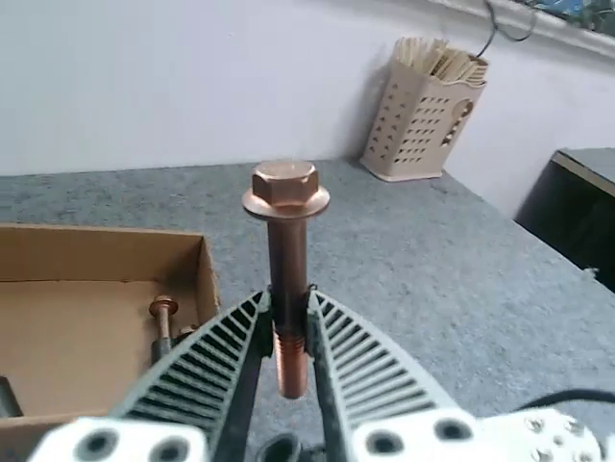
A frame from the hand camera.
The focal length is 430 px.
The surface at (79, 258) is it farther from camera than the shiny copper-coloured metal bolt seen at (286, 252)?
yep
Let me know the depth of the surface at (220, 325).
11.1cm
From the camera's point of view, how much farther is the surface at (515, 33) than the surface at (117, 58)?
17.1cm
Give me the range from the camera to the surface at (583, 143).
86.1cm
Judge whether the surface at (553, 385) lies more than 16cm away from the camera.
yep
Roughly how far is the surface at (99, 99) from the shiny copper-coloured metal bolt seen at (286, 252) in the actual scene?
37.9cm
